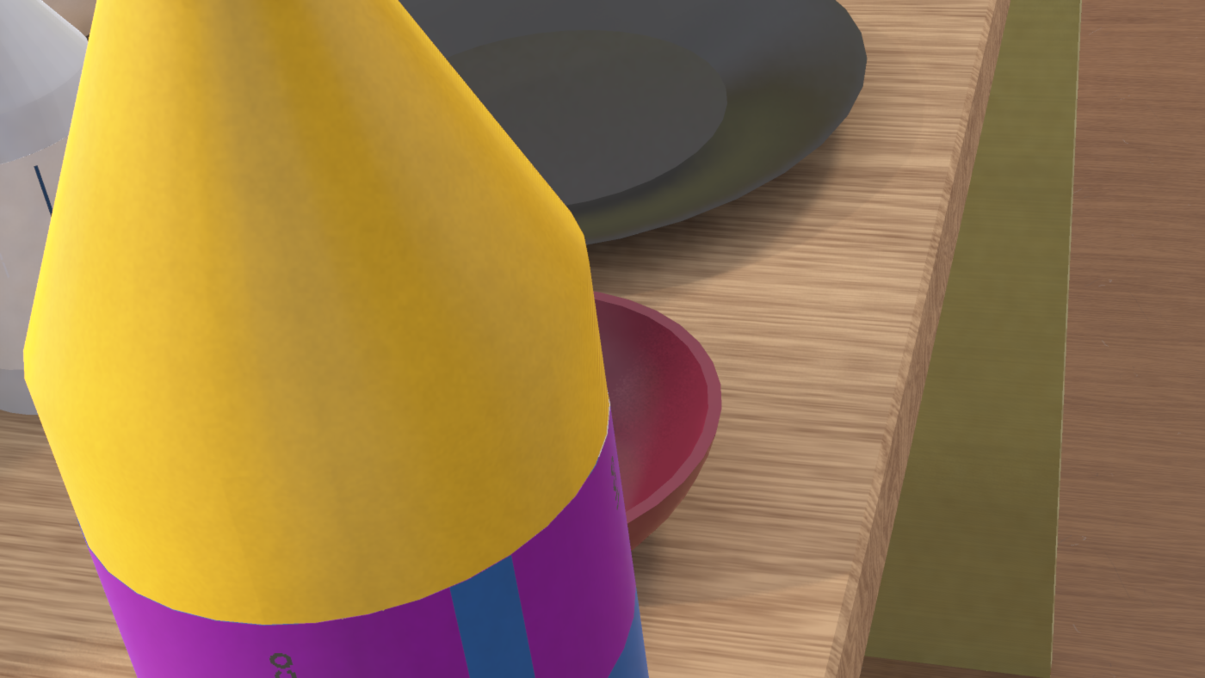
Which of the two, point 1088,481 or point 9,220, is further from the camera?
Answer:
point 1088,481
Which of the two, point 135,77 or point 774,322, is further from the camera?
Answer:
point 774,322
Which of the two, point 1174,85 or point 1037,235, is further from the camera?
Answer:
point 1174,85
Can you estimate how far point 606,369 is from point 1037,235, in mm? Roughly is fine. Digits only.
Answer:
705
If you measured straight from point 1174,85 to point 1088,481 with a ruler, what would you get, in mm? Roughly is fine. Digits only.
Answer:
682
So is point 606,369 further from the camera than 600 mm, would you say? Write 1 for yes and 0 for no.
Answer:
0
